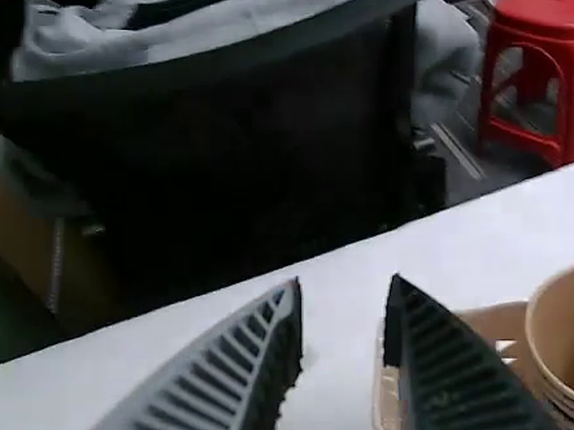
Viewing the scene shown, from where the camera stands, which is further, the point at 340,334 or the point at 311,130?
the point at 311,130

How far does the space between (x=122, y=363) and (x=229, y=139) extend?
234 mm

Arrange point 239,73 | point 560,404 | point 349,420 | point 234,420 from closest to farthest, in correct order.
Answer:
point 234,420, point 560,404, point 349,420, point 239,73

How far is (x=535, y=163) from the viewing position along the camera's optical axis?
4.793 feet

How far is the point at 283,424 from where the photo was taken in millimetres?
412

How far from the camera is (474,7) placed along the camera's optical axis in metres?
2.091

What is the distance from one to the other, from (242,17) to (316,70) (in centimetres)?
9.1

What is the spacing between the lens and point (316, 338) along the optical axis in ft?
1.461

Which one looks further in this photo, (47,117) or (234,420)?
(47,117)

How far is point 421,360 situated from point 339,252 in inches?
15.03

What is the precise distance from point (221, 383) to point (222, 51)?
460 millimetres

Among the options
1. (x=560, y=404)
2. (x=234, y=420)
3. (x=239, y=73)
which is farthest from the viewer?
(x=239, y=73)

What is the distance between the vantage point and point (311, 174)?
0.657 metres

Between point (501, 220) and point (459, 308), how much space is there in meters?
0.091

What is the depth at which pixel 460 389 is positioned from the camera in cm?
10.0

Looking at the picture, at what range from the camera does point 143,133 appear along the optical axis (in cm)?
56.0

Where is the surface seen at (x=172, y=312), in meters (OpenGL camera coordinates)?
(-0.091, -0.077, -0.483)

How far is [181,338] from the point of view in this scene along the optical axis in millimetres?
467

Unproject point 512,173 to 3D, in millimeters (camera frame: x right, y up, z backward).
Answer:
(565, 104, -1452)

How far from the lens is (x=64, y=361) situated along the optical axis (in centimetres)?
47.3

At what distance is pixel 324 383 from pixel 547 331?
19.6 cm

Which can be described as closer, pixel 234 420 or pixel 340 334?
pixel 234 420

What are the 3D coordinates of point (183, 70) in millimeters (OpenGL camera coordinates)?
(-91, 127, -522)
